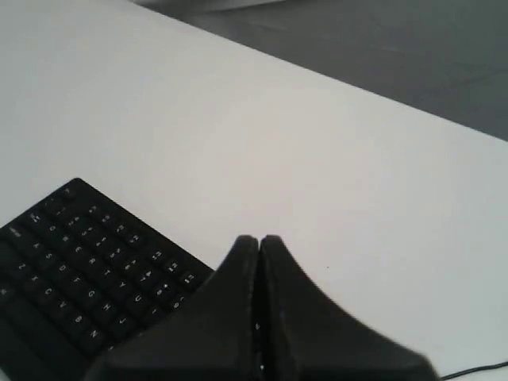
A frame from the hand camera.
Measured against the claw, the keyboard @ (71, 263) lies left.
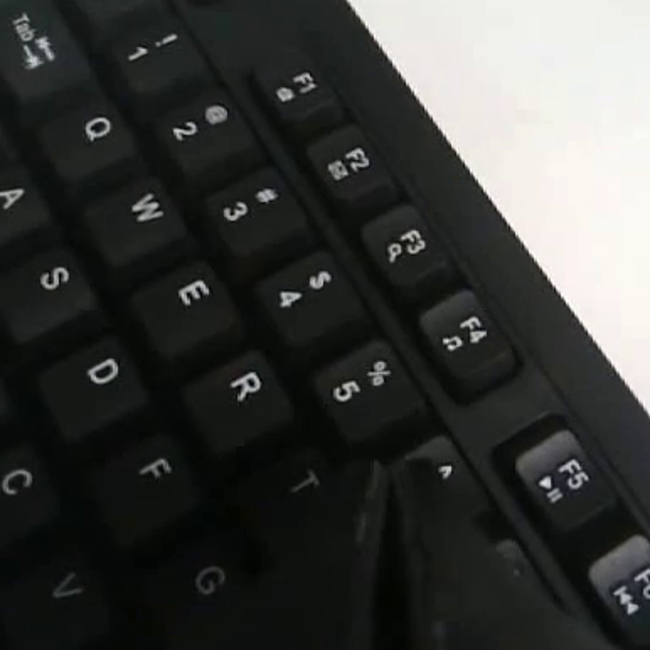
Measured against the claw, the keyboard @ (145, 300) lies left.
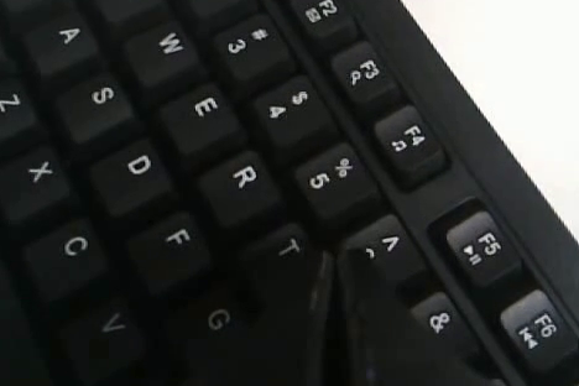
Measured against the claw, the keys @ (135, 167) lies left.
